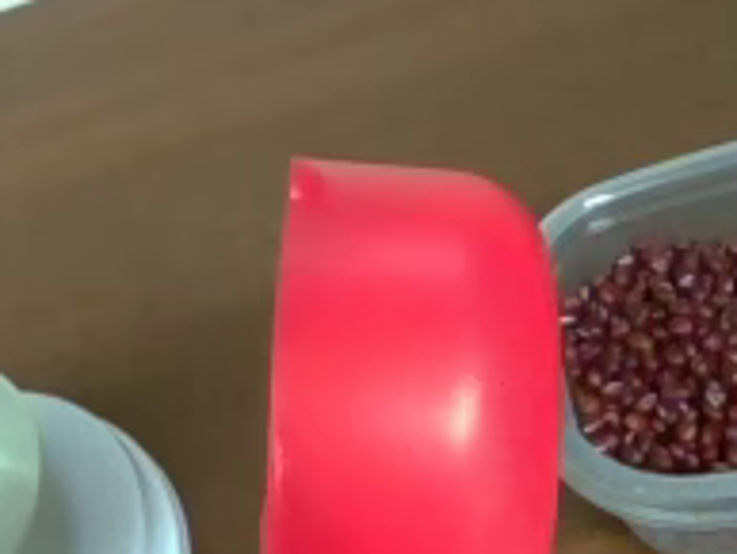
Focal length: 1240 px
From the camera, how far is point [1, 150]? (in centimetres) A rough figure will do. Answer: 60cm
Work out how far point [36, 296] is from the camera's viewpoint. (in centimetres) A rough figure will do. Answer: 53cm
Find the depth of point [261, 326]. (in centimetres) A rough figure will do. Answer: 49cm
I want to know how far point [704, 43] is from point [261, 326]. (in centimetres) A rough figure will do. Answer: 21cm
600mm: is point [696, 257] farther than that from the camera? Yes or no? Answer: no
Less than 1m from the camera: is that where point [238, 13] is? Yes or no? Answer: yes
